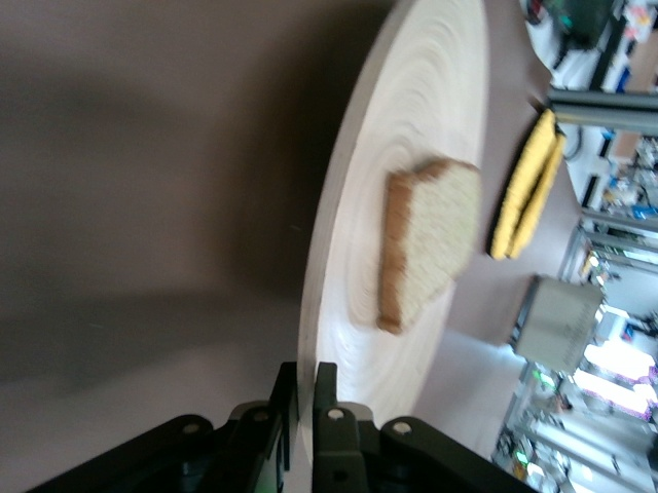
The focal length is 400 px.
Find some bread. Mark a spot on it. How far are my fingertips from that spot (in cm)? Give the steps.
Where the fingertips would meet: at (307, 401), depth ≈ 16.4 cm
Bread: at (433, 202), depth ≈ 25.2 cm
Ahead = object depth − fingertip depth = 25.2 − 16.4 = 8.8 cm
Right of the fingertips ≈ 7.4 cm
Down from the fingertips ≈ -9.3 cm
Distance = √(ahead² + right² + down²) = √(8.8² + 7.4² + (-9.3)²) = 14.8 cm
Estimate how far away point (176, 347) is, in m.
0.193
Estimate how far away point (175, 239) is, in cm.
17.5
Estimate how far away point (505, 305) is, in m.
0.885
